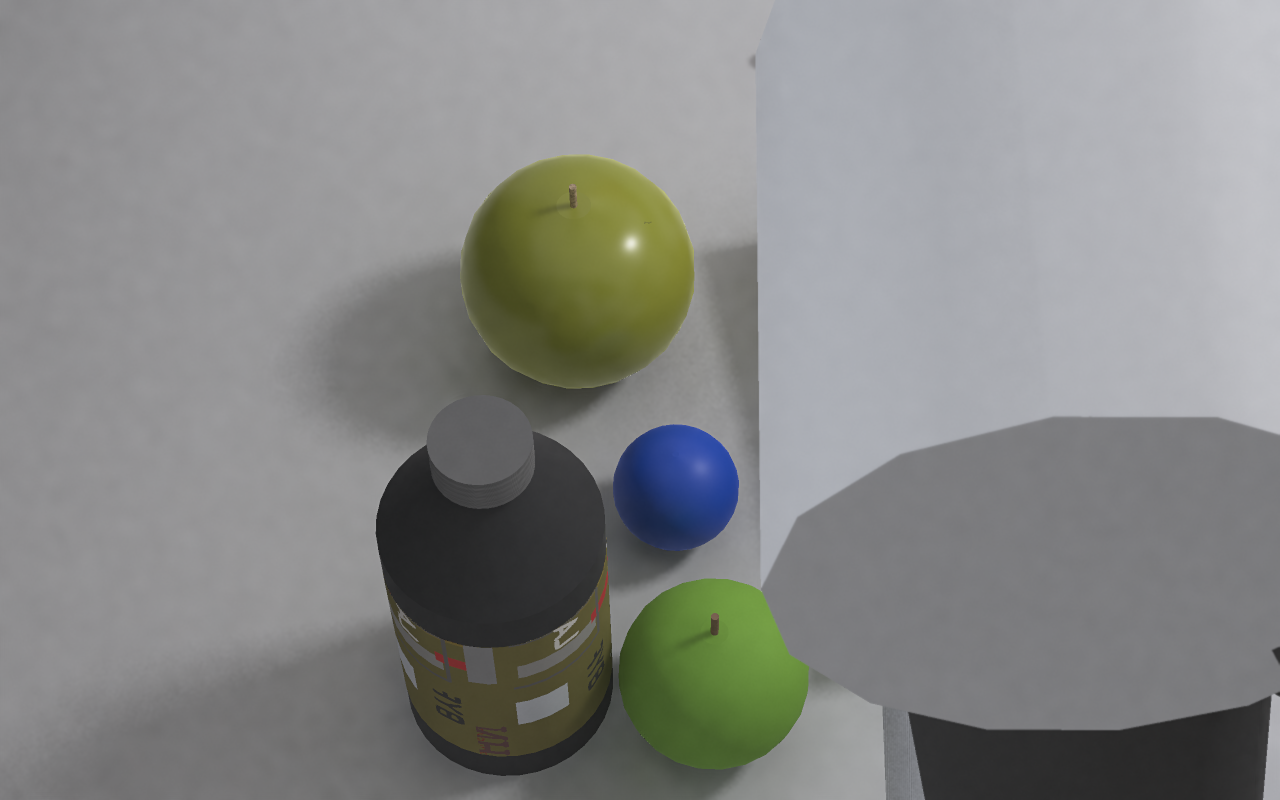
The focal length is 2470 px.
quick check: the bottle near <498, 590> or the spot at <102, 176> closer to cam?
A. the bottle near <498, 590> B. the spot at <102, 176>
A
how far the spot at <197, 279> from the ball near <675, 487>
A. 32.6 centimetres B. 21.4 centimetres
B
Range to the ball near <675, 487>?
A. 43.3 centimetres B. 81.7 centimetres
B
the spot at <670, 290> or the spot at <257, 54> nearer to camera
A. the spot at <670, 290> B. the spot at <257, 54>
A
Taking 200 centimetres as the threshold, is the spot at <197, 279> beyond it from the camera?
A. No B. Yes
A
